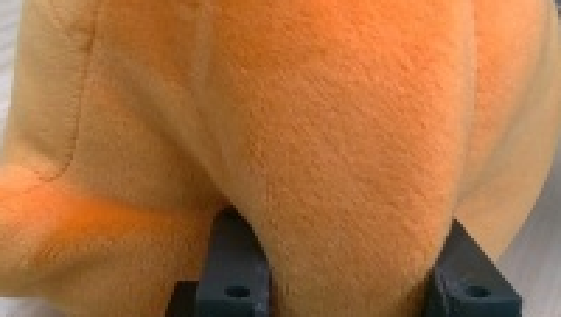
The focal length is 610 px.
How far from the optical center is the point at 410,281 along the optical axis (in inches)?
3.29

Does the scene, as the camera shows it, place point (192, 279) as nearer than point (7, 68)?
Yes

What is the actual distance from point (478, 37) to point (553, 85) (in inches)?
1.38

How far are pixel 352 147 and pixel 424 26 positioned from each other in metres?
0.018

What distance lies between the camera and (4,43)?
0.677ft

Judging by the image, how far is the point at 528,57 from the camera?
9.7 centimetres

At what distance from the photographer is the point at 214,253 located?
8.5 cm

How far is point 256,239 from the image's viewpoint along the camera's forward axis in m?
0.089

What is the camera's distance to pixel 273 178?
0.270 feet

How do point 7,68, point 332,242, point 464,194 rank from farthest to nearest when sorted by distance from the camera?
point 7,68, point 464,194, point 332,242

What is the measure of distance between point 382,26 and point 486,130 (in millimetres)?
27

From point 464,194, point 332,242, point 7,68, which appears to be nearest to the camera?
point 332,242

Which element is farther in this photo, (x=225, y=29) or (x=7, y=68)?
(x=7, y=68)

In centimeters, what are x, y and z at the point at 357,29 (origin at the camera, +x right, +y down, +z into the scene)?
(1.0, -1.6, 7.9)

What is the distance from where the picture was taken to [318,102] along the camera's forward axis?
0.262ft

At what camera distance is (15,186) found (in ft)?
0.319

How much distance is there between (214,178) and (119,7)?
3.3 cm

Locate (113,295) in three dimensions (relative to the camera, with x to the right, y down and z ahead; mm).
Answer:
(-27, 22, 98)

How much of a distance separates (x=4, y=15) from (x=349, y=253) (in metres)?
0.182

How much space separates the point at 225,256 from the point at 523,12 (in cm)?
6.2

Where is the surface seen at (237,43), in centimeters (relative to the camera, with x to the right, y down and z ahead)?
(-0.6, -1.6, 8.7)

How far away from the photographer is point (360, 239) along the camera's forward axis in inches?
3.24
